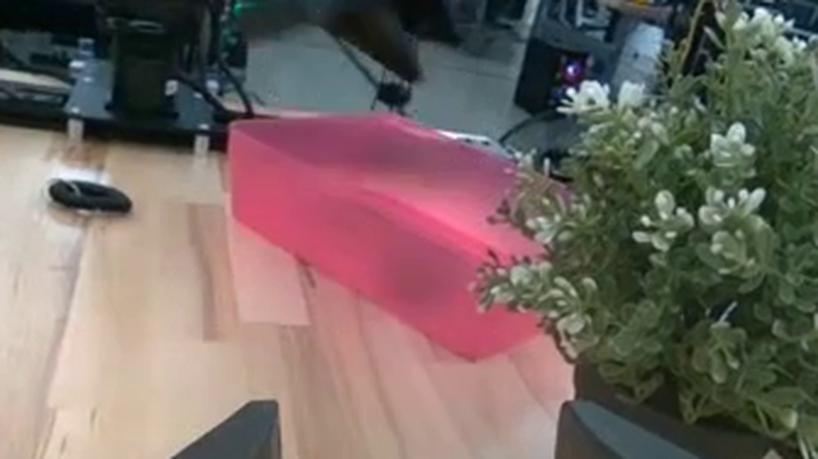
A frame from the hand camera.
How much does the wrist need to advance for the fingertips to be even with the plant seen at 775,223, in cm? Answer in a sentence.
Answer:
The approach-axis offset between the TCP and the plant seen at 775,223 is 13.8 cm.
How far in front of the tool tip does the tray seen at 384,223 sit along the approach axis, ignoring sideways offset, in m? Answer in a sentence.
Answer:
Moving straight along its axis, the tool tip reaches the level of the tray seen at 384,223 after 0.375 m.
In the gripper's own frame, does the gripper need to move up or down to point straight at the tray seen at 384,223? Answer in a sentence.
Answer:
For pointing at the tray seen at 384,223, the required vertical shift in the tool frame is down.
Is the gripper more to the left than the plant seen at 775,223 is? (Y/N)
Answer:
Y
